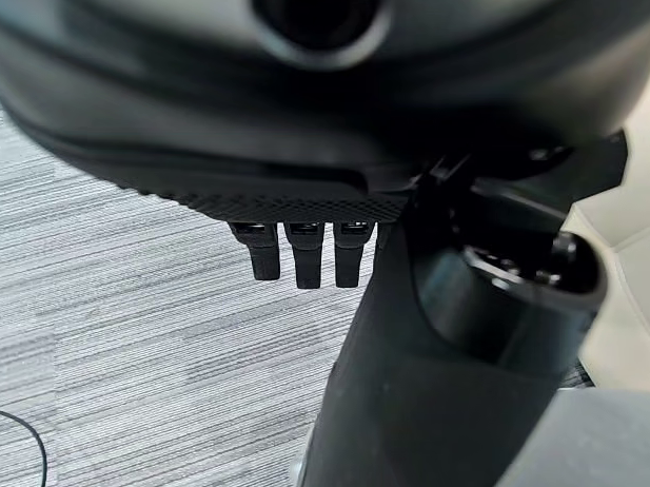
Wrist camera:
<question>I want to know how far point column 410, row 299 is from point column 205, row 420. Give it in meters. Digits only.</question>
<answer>0.666</answer>
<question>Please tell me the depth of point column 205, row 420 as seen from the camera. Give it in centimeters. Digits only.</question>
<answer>59.5</answer>
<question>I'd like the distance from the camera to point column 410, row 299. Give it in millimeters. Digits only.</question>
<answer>62</answer>
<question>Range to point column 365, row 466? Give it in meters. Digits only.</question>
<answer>0.072</answer>
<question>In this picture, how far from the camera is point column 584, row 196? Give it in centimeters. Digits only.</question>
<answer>5.9</answer>
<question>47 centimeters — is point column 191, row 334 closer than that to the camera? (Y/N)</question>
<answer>N</answer>
